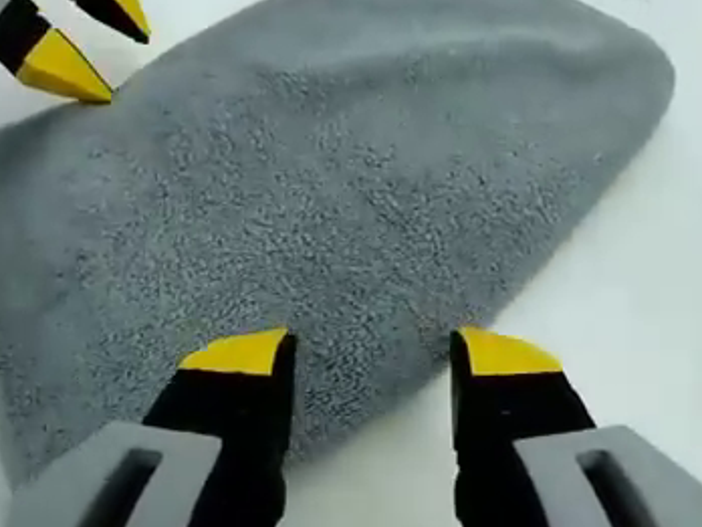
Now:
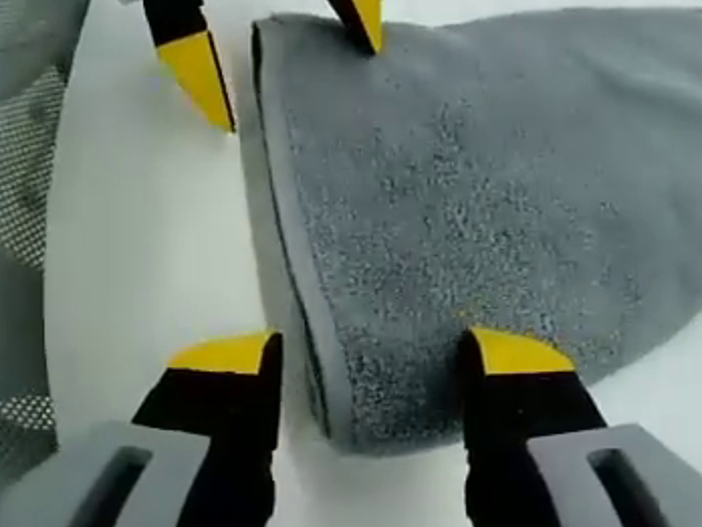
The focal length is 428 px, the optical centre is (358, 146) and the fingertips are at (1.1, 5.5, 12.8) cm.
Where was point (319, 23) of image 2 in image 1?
[18, 123]
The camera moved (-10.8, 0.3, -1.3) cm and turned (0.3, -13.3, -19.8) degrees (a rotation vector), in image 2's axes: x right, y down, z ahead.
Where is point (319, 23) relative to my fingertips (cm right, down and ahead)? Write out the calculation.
In image 1: (18, 123)
Lens distortion: too large to triangulate
Depth by eye ≈ 20.7 cm
Right of the camera ≈ -2.0 cm
Down from the camera ≈ -6.1 cm
Offset = (right, down, depth) − fingertips = (-2.0, -6.1, 20.7) − (1.1, 5.5, 12.8) = (-3.1, -11.6, 7.9) cm
If I closed now, would that point be between the fingertips? no
